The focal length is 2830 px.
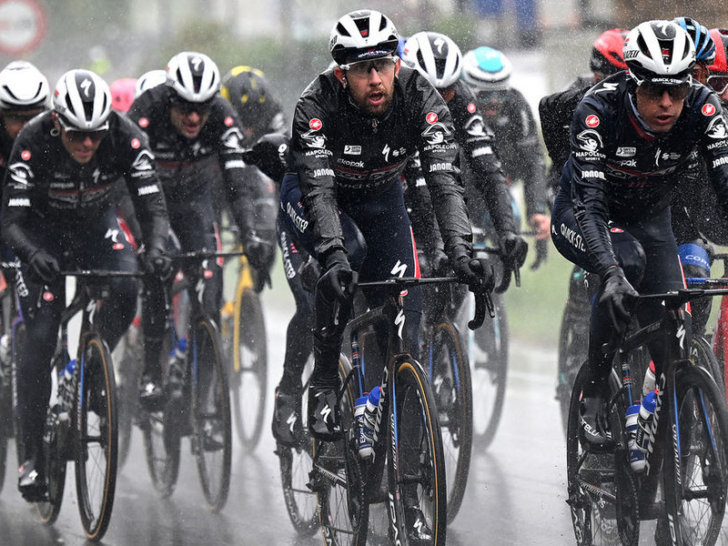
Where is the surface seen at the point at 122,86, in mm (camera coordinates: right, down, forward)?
(-1874, -1444, 21927)

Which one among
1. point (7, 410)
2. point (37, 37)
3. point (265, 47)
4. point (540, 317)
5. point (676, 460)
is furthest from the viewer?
point (265, 47)

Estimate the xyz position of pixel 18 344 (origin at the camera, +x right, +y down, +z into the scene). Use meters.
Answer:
(-1.87, 0.39, 15.33)

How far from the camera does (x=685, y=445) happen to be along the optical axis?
33.9 ft

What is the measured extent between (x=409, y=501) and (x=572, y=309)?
5.14 m

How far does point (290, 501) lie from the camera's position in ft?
46.0

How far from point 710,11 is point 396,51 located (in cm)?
1696

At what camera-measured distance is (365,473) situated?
11828 millimetres

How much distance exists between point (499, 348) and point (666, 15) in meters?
12.9

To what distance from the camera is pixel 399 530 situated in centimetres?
1142

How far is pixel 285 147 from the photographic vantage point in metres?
13.8

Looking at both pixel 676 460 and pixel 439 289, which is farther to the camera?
pixel 439 289

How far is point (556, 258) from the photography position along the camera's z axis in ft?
99.6

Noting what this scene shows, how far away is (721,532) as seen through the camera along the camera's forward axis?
10117 millimetres

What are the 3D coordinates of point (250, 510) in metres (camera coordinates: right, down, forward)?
(-0.60, 1.26, 15.08)

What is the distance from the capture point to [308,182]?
11.3 m

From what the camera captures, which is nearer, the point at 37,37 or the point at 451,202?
the point at 451,202

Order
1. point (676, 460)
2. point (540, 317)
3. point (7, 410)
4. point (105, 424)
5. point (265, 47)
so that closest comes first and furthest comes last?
point (676, 460) < point (105, 424) < point (7, 410) < point (540, 317) < point (265, 47)

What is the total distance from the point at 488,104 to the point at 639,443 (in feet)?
23.2

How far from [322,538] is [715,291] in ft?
13.9

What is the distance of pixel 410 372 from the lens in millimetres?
11118

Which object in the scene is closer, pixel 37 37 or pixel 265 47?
pixel 37 37

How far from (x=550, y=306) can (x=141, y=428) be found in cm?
1110
